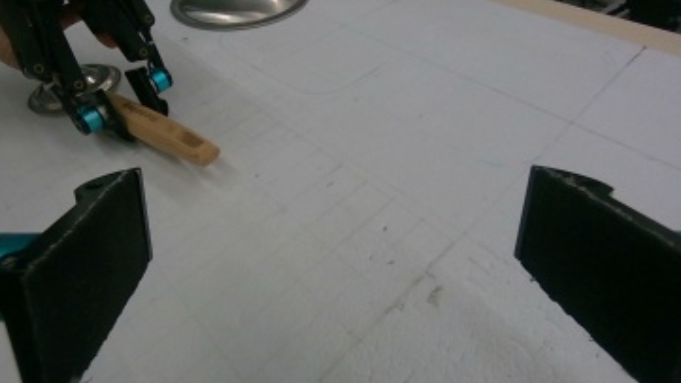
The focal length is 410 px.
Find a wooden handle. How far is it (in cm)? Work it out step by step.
Location: (170, 136)
Opposite edges: (152, 146), (166, 117)
Apparent size = √((166 − 152)² + (146 − 117)²) = 32 px
Actual size ≈ 2.0 cm
Distance from the camera = focal length × actual size ÷ apparent size = 410 × 2.0 ÷ 32 = 25.6 cm
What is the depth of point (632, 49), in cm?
31.7
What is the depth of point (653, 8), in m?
0.89
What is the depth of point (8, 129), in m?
0.30
